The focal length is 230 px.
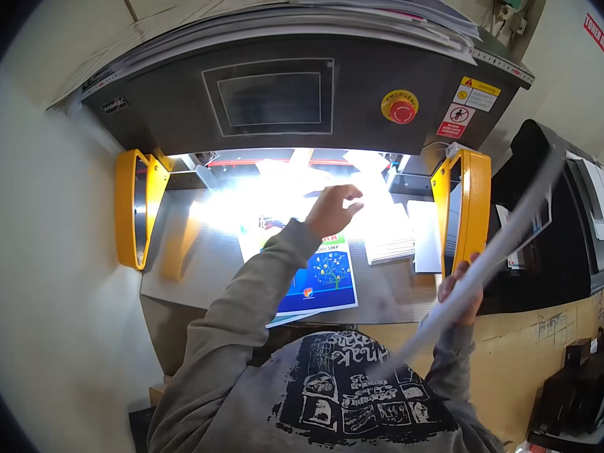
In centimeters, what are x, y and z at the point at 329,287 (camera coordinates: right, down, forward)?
(6.0, 13.3, 49.2)

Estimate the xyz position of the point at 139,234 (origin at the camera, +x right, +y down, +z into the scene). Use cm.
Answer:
(-51.0, 2.5, 59.8)

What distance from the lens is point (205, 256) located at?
648 millimetres

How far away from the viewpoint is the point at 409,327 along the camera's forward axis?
133.9cm

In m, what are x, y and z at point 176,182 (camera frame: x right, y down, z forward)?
(-0.367, -0.129, 0.599)

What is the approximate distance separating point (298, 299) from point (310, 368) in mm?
216

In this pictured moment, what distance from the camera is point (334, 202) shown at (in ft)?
1.298

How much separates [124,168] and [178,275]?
0.357m

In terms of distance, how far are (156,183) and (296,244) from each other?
0.428m

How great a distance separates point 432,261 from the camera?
1.602 ft

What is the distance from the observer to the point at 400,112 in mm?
283

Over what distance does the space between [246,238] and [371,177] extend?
14.11 inches

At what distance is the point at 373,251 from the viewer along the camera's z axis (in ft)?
1.696

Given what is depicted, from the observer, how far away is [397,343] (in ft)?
3.865

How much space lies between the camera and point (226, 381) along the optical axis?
217 millimetres

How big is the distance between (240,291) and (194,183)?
41.8 centimetres

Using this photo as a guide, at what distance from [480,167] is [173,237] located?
2.695 feet

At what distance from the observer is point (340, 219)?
15.42 inches
